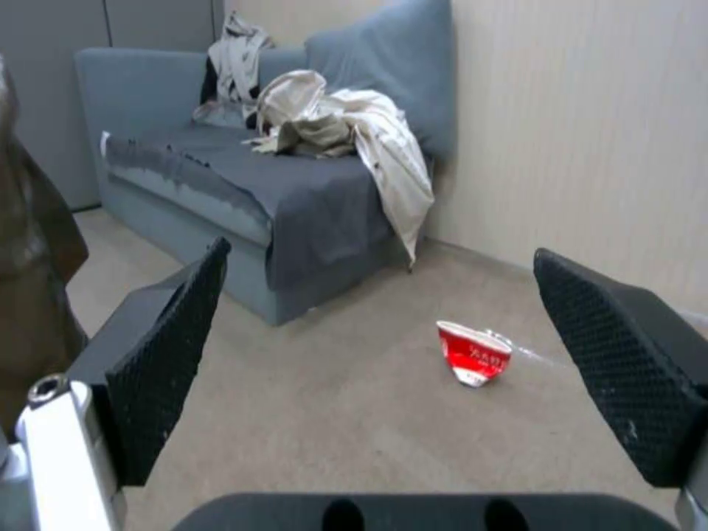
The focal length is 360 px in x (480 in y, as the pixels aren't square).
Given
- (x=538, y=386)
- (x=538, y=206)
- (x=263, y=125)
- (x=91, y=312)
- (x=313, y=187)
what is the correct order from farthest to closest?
1. (x=263, y=125)
2. (x=538, y=206)
3. (x=91, y=312)
4. (x=313, y=187)
5. (x=538, y=386)

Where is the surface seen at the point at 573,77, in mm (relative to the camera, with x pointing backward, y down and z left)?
(-1003, -404, -617)

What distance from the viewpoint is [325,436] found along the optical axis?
638 mm

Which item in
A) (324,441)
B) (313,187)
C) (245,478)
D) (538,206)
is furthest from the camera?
(538,206)

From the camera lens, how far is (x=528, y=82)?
3.535ft

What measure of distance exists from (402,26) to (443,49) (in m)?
0.145

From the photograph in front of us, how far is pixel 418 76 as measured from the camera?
1.163m

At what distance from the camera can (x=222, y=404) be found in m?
0.702

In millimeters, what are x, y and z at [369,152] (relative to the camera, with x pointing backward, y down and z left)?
(-1043, -251, -43)

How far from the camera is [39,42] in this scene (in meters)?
1.472

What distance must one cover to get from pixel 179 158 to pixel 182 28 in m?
1.074

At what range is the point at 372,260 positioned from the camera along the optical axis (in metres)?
1.122

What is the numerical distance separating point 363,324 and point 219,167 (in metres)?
0.485

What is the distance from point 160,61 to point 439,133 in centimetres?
131.4

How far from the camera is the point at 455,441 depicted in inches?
24.72

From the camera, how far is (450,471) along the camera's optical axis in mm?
581

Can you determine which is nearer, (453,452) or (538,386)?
(453,452)

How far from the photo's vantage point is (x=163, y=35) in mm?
1758

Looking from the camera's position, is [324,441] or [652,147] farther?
[652,147]

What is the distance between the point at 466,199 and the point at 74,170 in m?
1.744

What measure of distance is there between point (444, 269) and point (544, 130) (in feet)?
1.422

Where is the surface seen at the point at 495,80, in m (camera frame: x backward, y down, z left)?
(-1.134, -0.447, -0.447)

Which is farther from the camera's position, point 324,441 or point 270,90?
point 270,90
